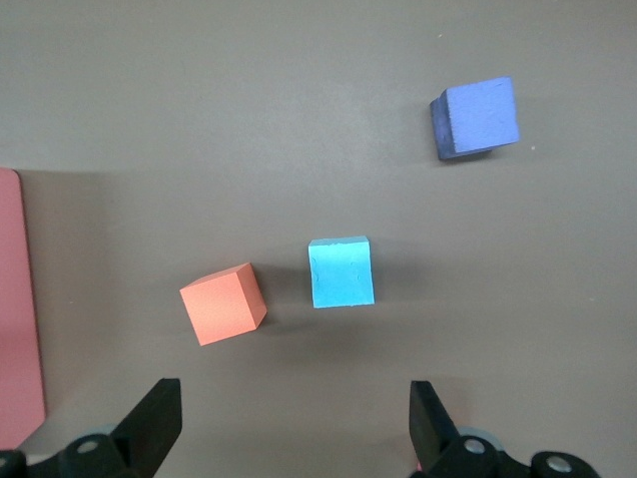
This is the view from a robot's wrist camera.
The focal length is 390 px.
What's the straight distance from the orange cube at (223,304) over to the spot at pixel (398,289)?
approx. 18.7 centimetres

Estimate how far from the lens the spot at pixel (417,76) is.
approx. 40.3 centimetres

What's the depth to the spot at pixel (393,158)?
approx. 41.3 centimetres

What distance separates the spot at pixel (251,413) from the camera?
approx. 45.2 centimetres

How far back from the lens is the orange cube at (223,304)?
approx. 37.4 centimetres

